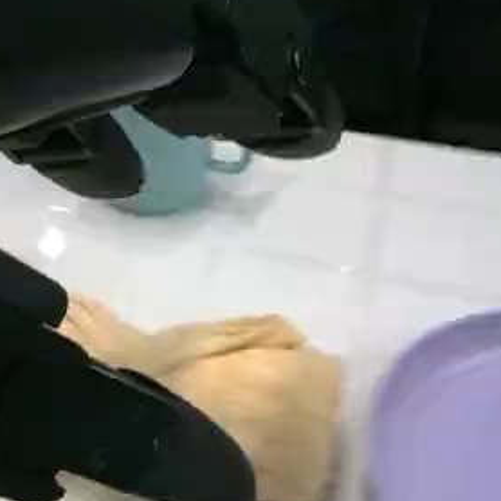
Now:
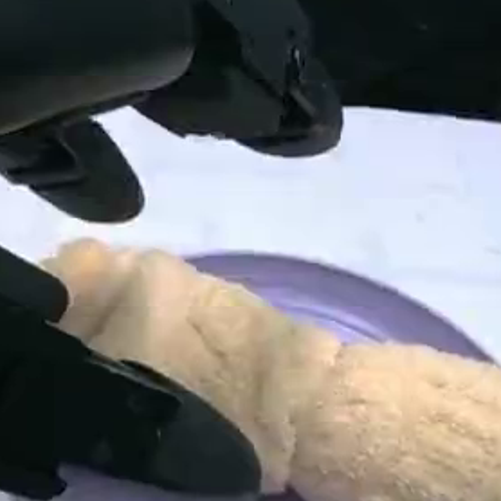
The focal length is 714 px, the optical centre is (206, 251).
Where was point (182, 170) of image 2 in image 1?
[496, 219]
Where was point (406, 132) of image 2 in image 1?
out of view
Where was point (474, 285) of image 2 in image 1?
out of view
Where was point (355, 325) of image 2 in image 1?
out of view
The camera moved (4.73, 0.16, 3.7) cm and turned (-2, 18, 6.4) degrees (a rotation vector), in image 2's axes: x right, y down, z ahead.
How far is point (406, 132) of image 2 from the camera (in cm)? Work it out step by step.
Same point in image 1: out of view, so can't triangulate
Estimated depth ≈ 53.5 cm
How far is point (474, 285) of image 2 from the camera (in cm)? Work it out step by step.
Same point in image 1: out of view, so can't triangulate
Estimated depth ≈ 38.1 cm
